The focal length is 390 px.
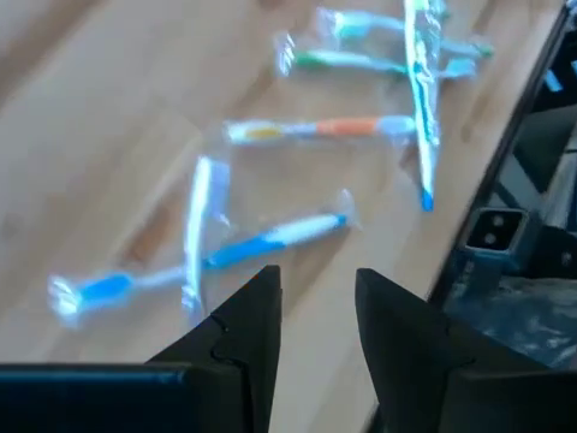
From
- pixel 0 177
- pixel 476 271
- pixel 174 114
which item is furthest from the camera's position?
pixel 476 271

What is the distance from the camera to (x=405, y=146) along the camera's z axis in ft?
1.05

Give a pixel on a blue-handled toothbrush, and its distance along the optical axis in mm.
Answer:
(267,238), 251 mm

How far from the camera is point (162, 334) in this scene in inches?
8.77

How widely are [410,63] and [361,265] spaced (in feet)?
0.53

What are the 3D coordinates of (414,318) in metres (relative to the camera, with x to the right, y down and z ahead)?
(0.024, 0.019, 0.074)

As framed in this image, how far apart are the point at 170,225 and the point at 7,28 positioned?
0.12 meters

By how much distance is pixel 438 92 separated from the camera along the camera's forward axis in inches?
13.43

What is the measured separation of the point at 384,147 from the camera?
0.31 meters

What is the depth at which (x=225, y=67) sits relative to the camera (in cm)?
24.2

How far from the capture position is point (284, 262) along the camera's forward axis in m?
0.26

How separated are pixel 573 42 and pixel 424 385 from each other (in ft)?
2.27

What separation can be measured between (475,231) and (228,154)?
9.00 inches

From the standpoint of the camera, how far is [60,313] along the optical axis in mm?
196

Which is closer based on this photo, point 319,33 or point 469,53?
point 319,33

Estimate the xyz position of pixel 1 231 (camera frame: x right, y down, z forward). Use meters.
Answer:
(-0.139, 0.007, 0.184)

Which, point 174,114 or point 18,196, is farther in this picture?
point 174,114

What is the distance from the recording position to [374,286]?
90 mm
